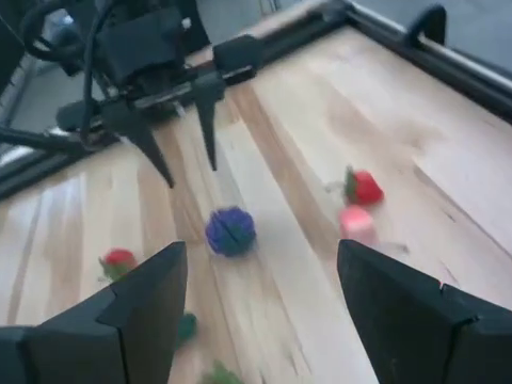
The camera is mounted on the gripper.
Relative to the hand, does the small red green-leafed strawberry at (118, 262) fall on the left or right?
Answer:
left
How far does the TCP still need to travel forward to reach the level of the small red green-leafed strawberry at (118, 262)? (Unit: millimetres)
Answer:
226
